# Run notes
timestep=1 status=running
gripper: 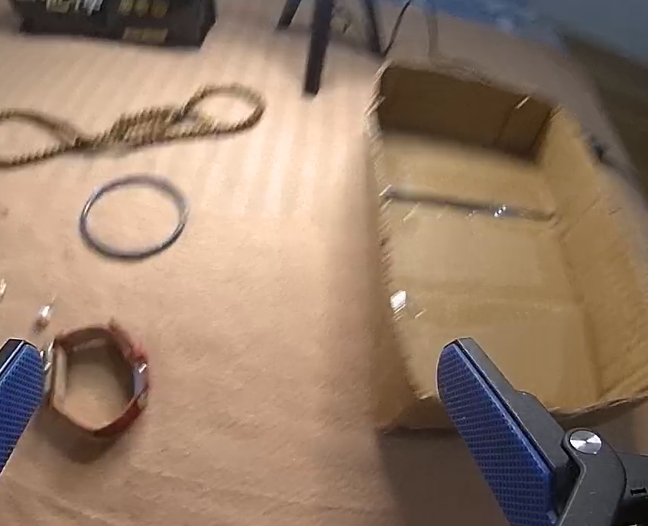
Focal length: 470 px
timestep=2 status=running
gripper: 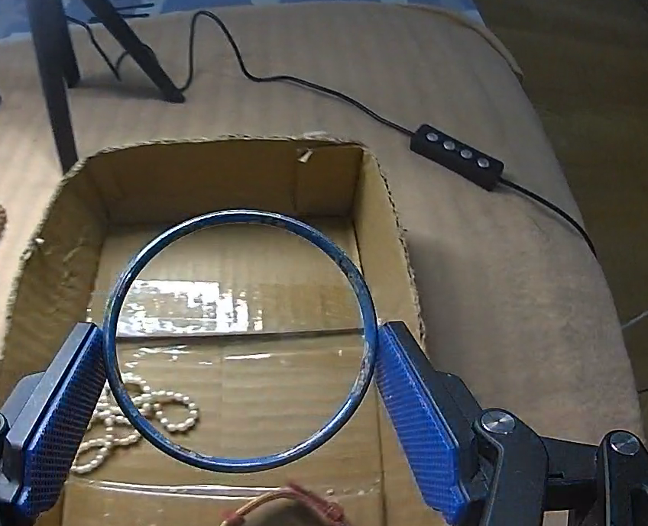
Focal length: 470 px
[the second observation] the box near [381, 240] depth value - 9.2 inches.
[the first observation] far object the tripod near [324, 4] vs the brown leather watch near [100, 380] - The tripod.
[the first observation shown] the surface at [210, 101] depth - 14.7 inches.
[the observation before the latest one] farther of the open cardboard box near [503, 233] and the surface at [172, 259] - The open cardboard box near [503, 233].
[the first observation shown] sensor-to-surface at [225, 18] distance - 18.6 inches.
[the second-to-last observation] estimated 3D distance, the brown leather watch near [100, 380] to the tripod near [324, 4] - 13.8 inches.
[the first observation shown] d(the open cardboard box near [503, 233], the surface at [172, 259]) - 9.2 inches.
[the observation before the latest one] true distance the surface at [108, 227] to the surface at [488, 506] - 11.3 inches.
